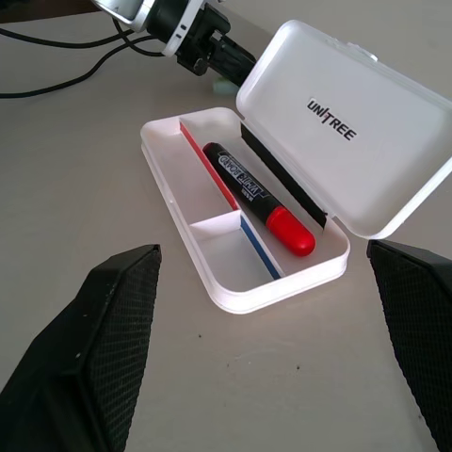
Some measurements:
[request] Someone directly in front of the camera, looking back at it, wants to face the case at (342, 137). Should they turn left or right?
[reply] left
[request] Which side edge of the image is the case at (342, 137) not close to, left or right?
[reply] left
